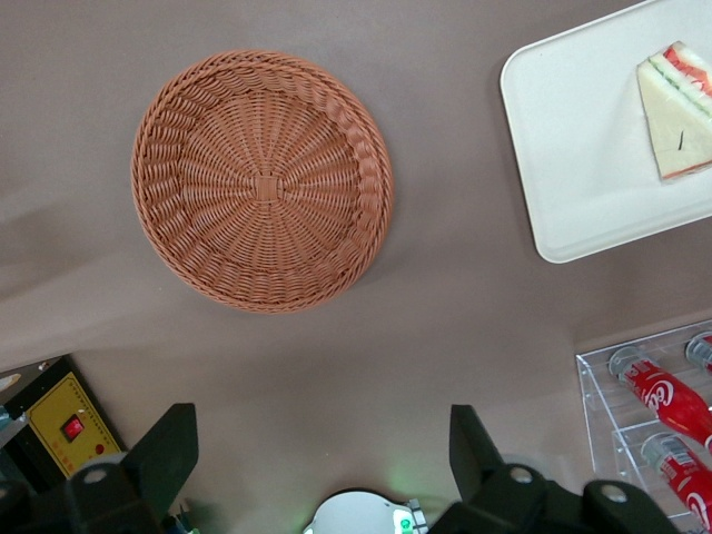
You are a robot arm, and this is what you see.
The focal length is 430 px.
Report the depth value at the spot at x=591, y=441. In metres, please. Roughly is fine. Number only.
0.66
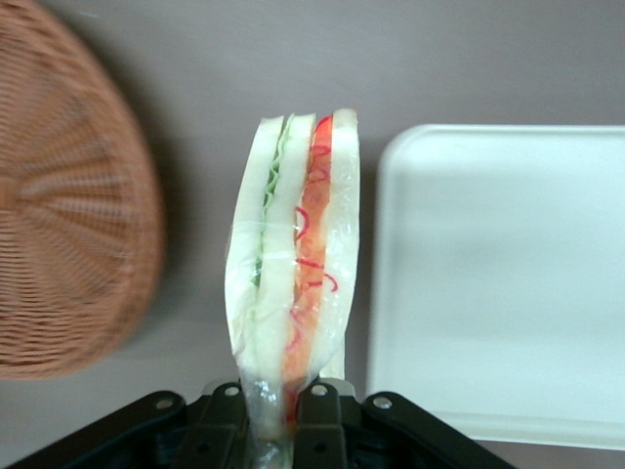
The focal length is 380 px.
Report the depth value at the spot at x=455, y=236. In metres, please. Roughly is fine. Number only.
0.29
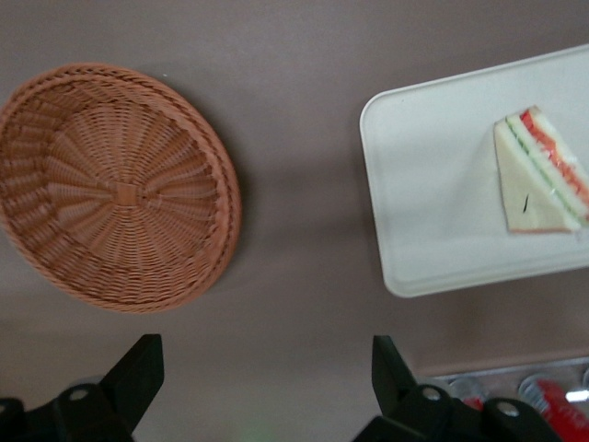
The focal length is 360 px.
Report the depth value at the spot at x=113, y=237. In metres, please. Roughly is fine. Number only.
0.46
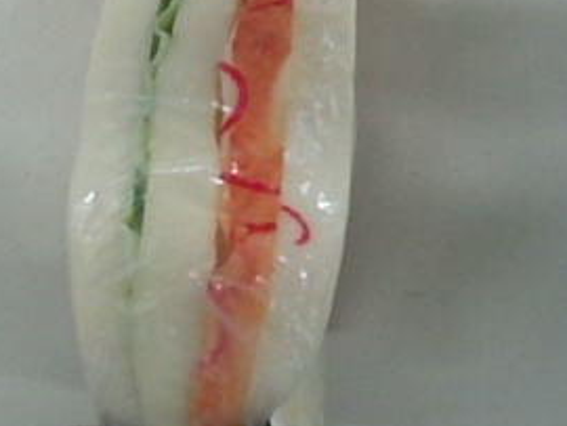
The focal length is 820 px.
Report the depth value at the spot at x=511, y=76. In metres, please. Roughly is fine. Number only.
0.21
